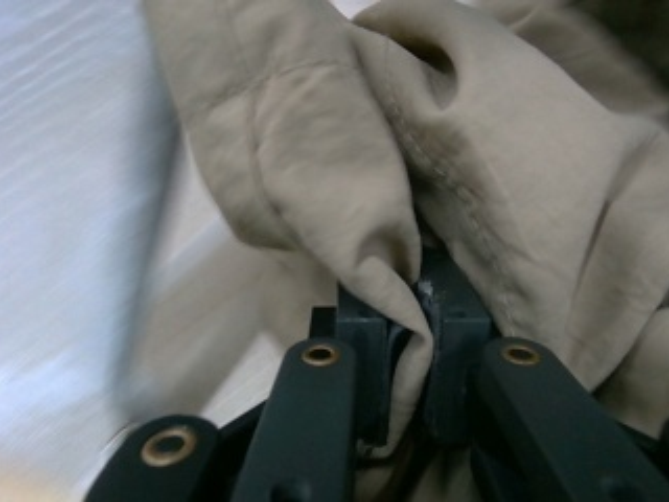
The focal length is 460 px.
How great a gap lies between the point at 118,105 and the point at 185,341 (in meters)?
0.137

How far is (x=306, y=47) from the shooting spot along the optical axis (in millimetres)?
81

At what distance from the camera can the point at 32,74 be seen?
0.256 meters

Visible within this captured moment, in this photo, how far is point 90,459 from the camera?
0.166 metres

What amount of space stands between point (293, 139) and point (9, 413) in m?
0.170

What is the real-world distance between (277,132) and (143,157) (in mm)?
167

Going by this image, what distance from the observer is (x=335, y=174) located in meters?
0.081

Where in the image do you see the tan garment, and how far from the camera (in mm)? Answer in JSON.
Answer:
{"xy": [540, 178], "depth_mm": 84}

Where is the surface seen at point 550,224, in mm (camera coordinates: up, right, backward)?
(5, 41, -84)

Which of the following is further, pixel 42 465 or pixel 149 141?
pixel 149 141

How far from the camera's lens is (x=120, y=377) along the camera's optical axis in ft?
0.585

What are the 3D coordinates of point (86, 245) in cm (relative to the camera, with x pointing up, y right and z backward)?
(0.2, -10.9, -20.6)

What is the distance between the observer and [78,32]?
26.8 centimetres

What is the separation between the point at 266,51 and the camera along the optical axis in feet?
0.268

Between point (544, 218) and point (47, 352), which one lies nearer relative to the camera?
point (544, 218)

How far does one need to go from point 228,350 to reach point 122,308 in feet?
0.164

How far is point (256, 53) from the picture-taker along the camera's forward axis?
82mm
